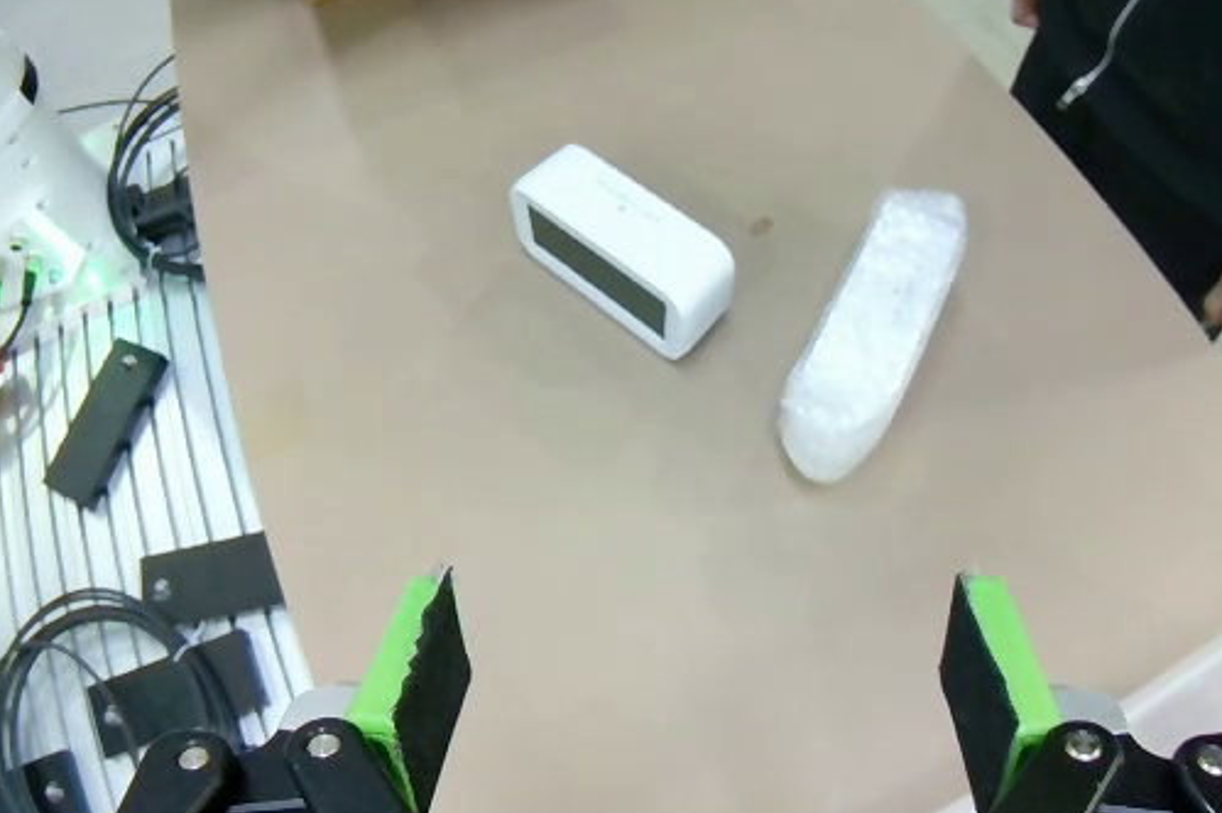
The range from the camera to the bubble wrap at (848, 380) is 17 inches.
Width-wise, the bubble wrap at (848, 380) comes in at 2 inches.
